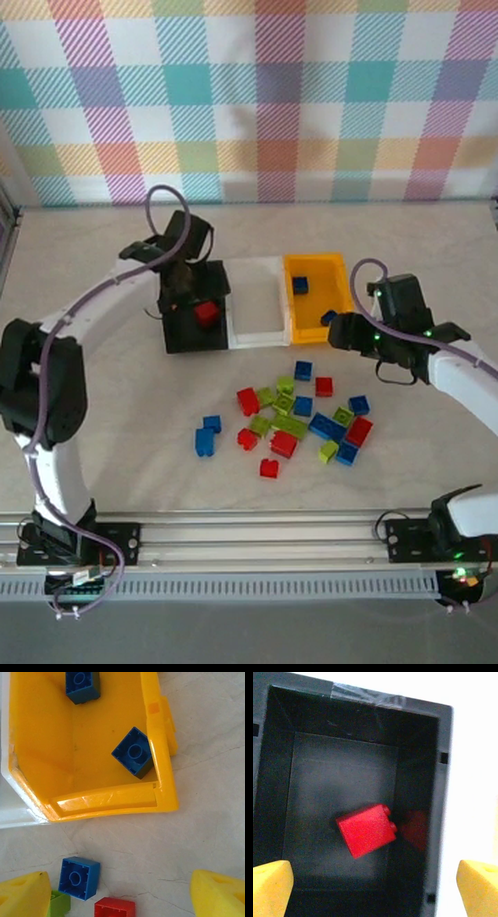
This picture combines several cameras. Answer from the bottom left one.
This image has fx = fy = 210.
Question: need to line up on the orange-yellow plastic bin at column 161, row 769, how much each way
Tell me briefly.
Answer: Move 28 millimetres to the right and 31 millimetres up.

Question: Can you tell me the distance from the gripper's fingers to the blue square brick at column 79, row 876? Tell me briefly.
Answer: About 125 millimetres from the blue square brick at column 79, row 876.

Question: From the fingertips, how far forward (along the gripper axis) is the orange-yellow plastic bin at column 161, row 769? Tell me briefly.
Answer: 64 millimetres in the pointing direction.

